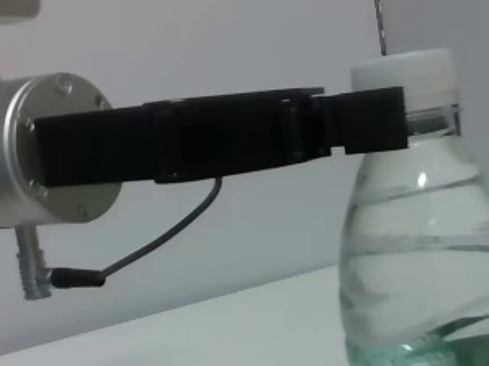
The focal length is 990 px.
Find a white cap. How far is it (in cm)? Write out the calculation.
Location: (426, 72)
Opposite edges: (356, 90), (454, 76)
Size in the image = sqrt((454 - 356)^2 + (90 - 76)^2) = 99 px
Real size: about 3.1 cm
Distance from the camera = focal length * real size / size in the image = 990 * 3.1 / 99 = 31.0 cm
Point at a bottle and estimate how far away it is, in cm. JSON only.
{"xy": [432, 285], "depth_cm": 31.1}
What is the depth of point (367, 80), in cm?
30.3
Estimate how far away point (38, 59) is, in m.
0.78
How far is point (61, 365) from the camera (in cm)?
74.7
